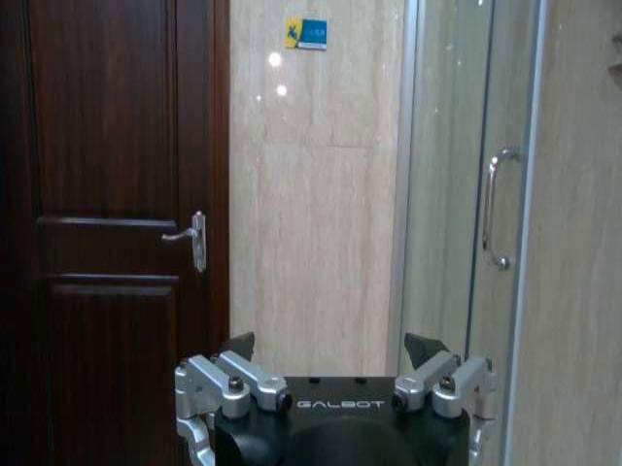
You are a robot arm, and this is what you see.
**Pixel (211,160) and pixel (95,151): distance? (in inches) Leave out the unit.**
15.3

**If I'm looking through this camera, how far away is pixel (197,258)? (in inches) Leave out the unit.**
39.4

**the depth at pixel (475,256)? (in inches) Leave out the unit.**
22.7

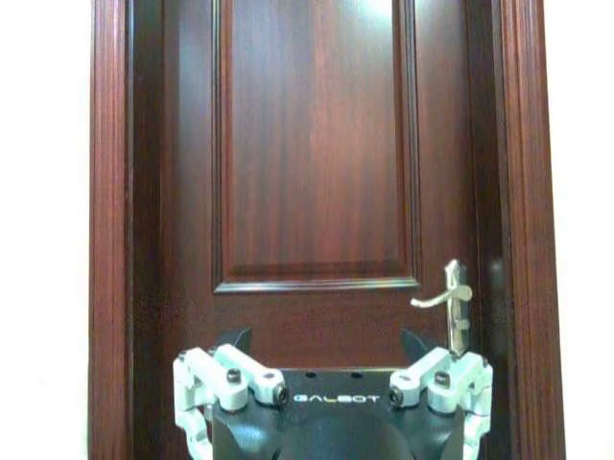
**Pixel (302,84) and pixel (30,236): distance? (in inches) Leave out the unit.**
22.1

**If I'm looking through this camera, how far away is pixel (571,334)? (in inches) Leave out the unit.**
20.4

**the depth at pixel (302,84)? (in inches) Leave out the unit.**
26.0

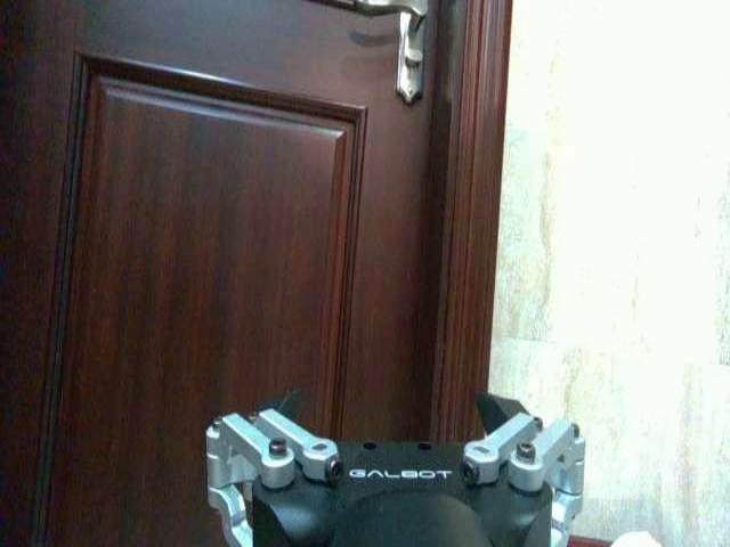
**Pixel (341,144) and pixel (429,386): distance? (in inches) Leave out the unit.**
12.4

**If I'm looking through this camera, how far away is pixel (353,113)? (in inches) Leave out the unit.**
23.8

**the depth at pixel (429,386)? (in inches) Leave out the unit.**
21.3

